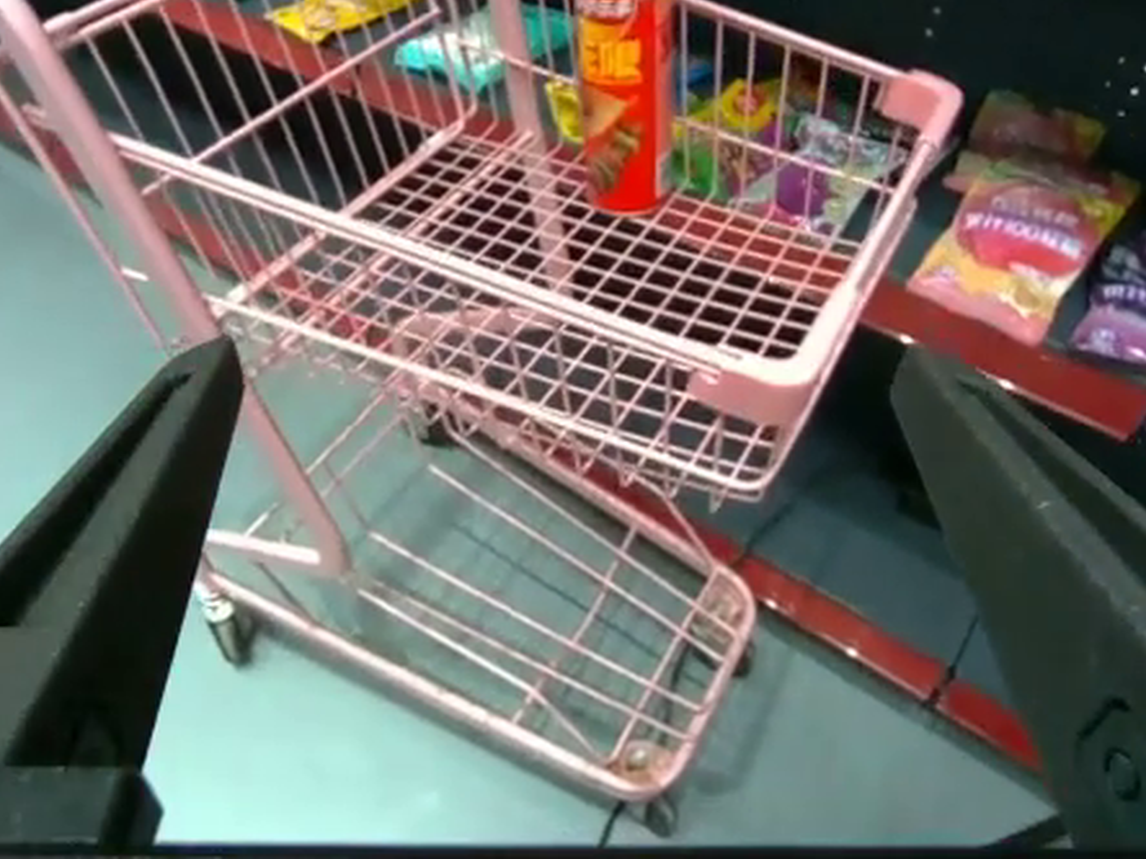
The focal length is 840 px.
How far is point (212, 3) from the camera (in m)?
1.11
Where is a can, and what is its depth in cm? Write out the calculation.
Position in the image: (610, 114)
Endpoints: (577, 72), (672, 70)
Apparent size = √((672 − 577)² + (72 − 70)²) = 95 px
Real size ≈ 6.5 cm
Depth = focal length × real size ÷ apparent size = 840 × 6.5 ÷ 95 = 57.5 cm
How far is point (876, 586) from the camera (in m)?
0.99
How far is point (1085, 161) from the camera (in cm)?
83.7
